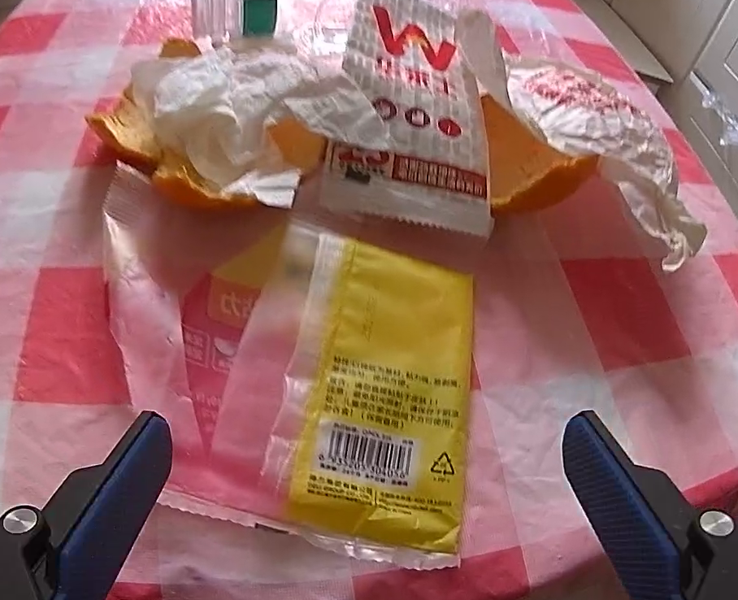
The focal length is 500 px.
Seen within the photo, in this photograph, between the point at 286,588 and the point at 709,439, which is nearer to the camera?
the point at 286,588

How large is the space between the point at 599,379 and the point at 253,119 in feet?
0.556

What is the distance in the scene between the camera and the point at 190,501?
0.130 metres

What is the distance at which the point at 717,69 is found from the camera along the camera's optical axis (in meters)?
0.647

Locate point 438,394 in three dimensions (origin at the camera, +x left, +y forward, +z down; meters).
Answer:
(-0.023, 0.160, 0.031)

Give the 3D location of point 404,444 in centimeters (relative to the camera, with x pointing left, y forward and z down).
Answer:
(-1.1, 14.9, 4.4)

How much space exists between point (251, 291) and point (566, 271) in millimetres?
135

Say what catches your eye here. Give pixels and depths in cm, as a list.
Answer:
- yellow printed plastic wrapper (384,384): 15.8 cm

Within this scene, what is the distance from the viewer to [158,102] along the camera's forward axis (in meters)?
0.188

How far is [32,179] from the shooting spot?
7.36 inches

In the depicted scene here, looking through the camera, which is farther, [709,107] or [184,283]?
[709,107]

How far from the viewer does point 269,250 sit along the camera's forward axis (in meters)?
0.180

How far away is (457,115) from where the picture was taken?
203 millimetres

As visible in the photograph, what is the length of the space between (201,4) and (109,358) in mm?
191

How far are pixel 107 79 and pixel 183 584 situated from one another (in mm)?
250

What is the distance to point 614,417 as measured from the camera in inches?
6.75

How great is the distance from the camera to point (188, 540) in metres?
0.126

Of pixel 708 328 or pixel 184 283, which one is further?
pixel 708 328
